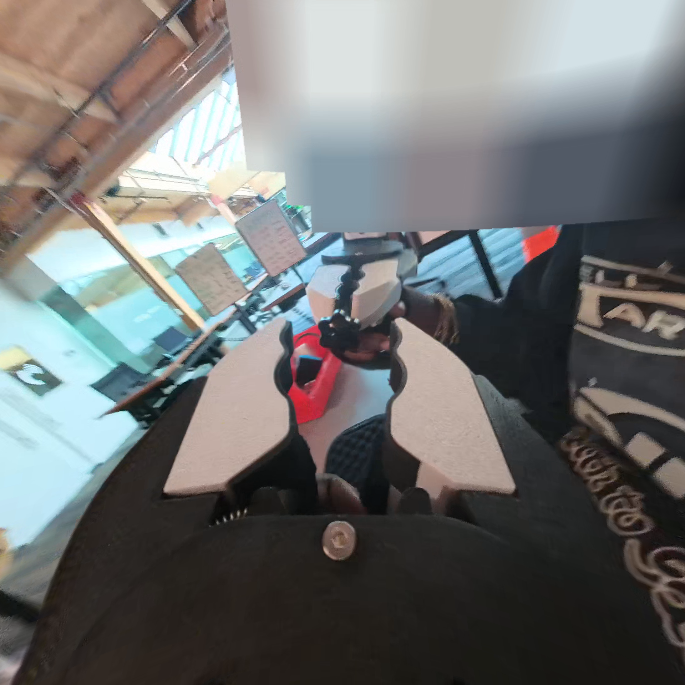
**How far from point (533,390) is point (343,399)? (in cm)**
About 30.4 cm apart.

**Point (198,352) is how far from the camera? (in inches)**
It's about 110.1 in away.

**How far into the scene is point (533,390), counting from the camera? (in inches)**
Estimated at 13.5 in.

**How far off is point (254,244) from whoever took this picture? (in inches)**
I'd estimate 58.2 in.

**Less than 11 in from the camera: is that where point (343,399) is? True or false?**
false

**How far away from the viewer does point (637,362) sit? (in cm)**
20.1 cm.

